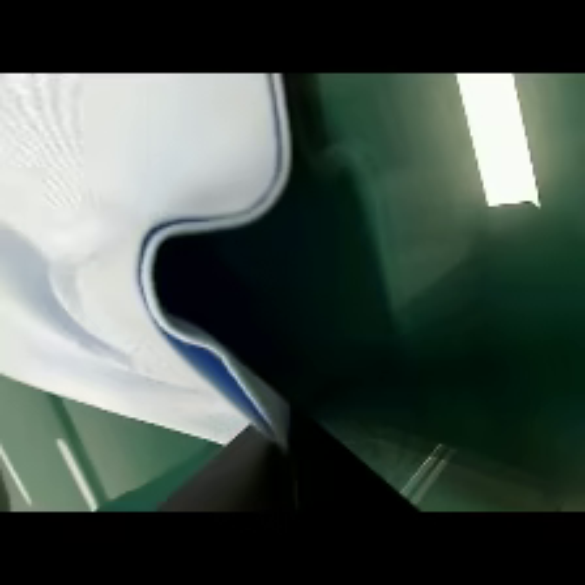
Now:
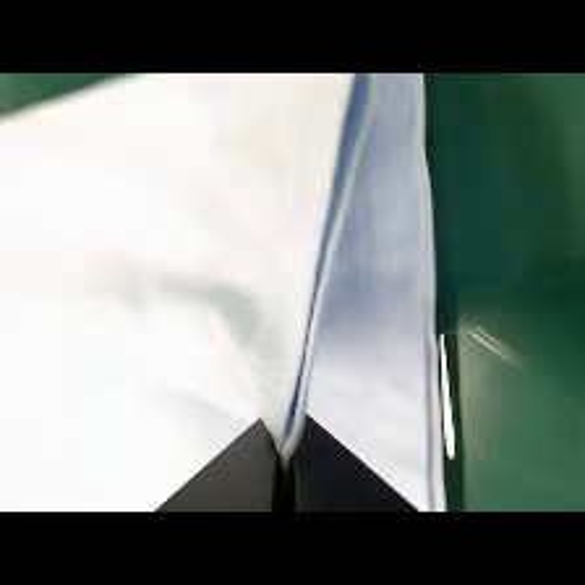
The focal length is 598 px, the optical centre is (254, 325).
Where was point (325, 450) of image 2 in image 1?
on the gripper
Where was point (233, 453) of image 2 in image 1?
on the gripper
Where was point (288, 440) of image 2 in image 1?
moved
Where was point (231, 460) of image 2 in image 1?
on the gripper
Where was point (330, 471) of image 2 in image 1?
on the gripper
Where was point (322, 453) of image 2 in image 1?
on the gripper
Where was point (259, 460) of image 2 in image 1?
on the gripper
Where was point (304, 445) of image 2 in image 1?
on the gripper
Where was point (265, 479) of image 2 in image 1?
on the gripper
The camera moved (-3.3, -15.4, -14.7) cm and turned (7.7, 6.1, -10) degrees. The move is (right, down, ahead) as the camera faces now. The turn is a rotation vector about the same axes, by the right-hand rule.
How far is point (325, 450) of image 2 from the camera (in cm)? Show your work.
In image 1: it moves with the camera, so can't triangulate
Estimated depth ≈ 13.1 cm
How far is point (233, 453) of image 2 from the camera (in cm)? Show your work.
In image 1: it moves with the camera, so can't triangulate
Estimated depth ≈ 13.1 cm
